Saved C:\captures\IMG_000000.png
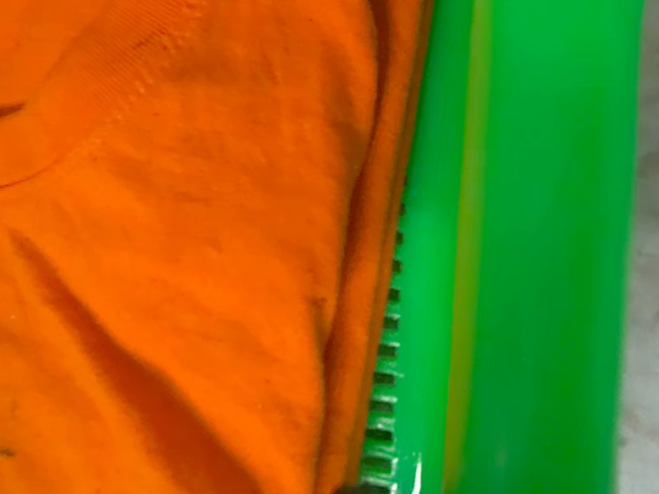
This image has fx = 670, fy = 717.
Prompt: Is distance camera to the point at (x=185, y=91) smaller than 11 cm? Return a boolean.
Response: False

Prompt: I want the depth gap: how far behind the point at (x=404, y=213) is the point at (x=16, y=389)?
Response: 3.5 cm

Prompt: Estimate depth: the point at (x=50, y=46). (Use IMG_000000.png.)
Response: 16.1 cm

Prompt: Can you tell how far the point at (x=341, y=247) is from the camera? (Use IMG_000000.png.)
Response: 13.7 cm

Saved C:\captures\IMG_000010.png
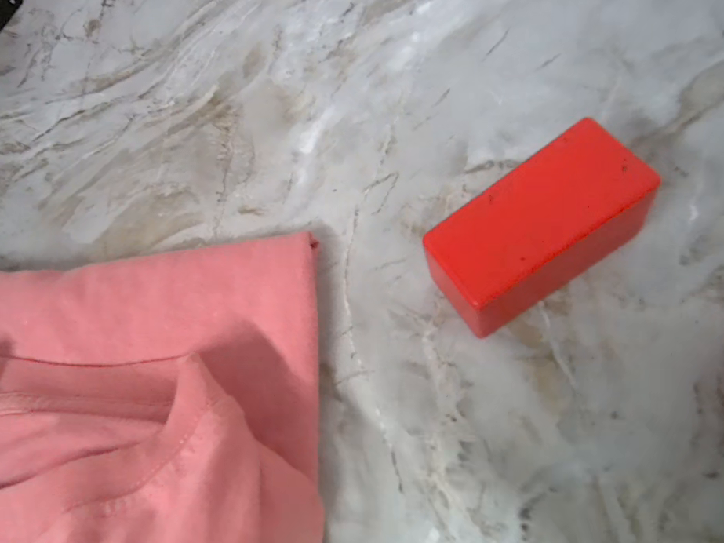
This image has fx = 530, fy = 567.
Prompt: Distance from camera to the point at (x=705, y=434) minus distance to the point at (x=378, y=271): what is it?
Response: -4.2 cm

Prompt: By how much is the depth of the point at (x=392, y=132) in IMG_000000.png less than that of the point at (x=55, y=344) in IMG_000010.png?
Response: 7.9 cm

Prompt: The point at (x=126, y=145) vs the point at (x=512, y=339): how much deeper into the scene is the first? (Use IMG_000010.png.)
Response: 8.2 cm

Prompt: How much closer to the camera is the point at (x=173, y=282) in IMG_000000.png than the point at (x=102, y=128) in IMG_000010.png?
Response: 12.5 cm

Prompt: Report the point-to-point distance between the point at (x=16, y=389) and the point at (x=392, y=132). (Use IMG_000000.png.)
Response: 10.4 cm

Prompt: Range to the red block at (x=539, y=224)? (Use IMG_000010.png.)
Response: 16.5 cm

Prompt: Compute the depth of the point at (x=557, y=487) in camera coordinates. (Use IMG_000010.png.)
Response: 16.3 cm

